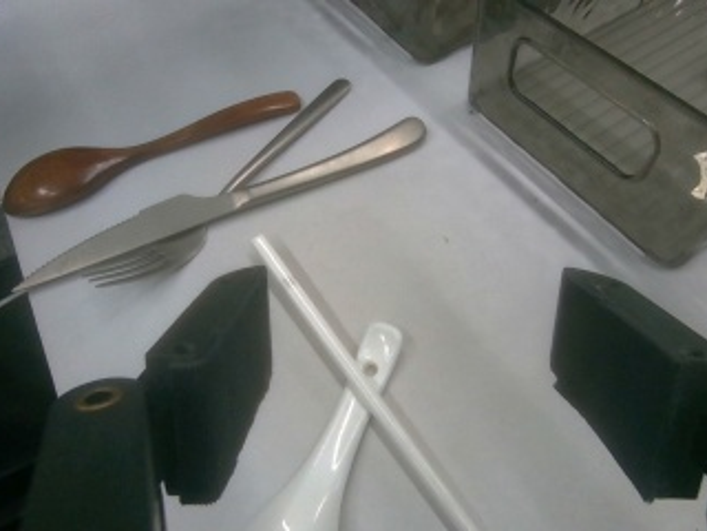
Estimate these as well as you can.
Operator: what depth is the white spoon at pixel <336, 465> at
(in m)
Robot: 0.186 m
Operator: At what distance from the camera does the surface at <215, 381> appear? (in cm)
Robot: 7.0 cm
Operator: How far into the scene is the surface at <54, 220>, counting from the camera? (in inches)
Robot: 10.8 in
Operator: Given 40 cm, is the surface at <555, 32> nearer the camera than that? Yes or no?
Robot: yes
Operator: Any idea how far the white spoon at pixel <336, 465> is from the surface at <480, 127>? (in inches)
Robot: 7.8 in
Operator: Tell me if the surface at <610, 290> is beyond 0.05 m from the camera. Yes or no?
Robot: yes
